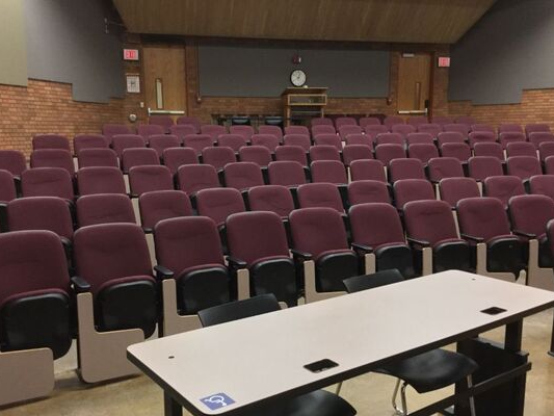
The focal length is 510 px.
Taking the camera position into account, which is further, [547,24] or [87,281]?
[547,24]

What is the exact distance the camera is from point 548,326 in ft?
11.6

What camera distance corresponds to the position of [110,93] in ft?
33.7

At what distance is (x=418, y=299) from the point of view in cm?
210

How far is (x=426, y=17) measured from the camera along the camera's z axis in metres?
11.3

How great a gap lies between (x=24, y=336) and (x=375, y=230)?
2.46m

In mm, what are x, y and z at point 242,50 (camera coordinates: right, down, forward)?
(-779, -3576, 11618)

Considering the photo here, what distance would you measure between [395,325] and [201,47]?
1062 centimetres

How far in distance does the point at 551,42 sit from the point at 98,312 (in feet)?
36.4

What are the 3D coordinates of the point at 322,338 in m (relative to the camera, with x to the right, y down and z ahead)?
(0.15, 0.43, 1.69)

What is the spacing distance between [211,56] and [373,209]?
859 cm

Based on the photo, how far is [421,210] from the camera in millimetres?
4042

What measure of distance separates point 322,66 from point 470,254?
902cm

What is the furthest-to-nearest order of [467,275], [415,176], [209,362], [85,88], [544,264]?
[85,88]
[415,176]
[544,264]
[467,275]
[209,362]

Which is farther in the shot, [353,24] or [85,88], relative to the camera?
[353,24]

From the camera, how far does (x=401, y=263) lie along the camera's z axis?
363cm

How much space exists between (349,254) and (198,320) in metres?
1.13

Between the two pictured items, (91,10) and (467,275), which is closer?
(467,275)

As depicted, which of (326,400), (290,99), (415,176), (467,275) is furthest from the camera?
(290,99)

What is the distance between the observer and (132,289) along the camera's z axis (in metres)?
2.78

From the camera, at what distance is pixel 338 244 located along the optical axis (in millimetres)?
3698

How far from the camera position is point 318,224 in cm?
370

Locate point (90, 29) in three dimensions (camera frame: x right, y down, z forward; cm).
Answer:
(-347, -332, 951)
